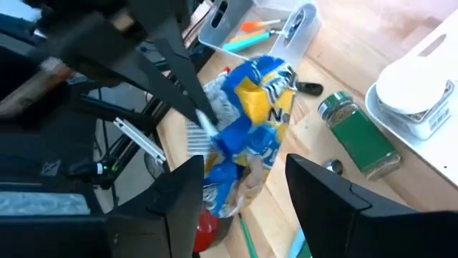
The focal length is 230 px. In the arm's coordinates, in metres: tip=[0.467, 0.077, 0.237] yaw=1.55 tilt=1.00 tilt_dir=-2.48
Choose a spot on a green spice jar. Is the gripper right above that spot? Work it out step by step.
Green spice jar: pixel (371, 150)
Where the gripper would land: (379, 194)
Gap right in the picture ≈ 0.009 m (measured in the arm's xy plane; from this camera angle, the point appears left of the landing spot)
Gap up in the picture ≈ 0.043 m
Picture right, in the arm's axes = (cos(yaw), sin(yaw)) = (cos(1.55), sin(1.55)) = (0.021, 1.000)
Picture up, in the arm's axes = (-sin(yaw), cos(yaw)) = (-1.000, 0.021)
Move = gap right × picture right + gap up × picture up = 0.009 × (0.021, 1.000) + 0.043 × (-1.000, 0.021) = (-0.043, 0.010) m
Goal = tip + move = (0.467, 0.077) + (-0.043, 0.010) = (0.424, 0.087) m
Distance to move = √((-0.043)² + 0.010²) = 0.044 m
Lined up (within 0.02 m)? 0.044 ≥ 0.02, so no
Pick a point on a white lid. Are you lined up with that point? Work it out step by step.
White lid: pixel (412, 81)
Where the gripper would land: (379, 194)
Gap right in the picture ≈ 0.062 m
Gap up in the picture ≈ 0.078 m
Picture right, in the arm's axes = (cos(yaw), sin(yaw)) = (cos(1.55), sin(1.55)) = (0.021, 1.000)
Picture up, in the arm's axes = (-sin(yaw), cos(yaw)) = (-1.000, 0.021)
Move = gap right × picture right + gap up × picture up = 0.062 × (0.021, 1.000) + 0.078 × (-1.000, 0.021) = (-0.077, 0.064) m
Goal = tip + move = (0.467, 0.077) + (-0.077, 0.064) = (0.390, 0.141) m
Distance to move = √((-0.077)² + 0.064²) = 0.100 m
Lined up (within 0.02 m)? 0.100 ≥ 0.02, so no
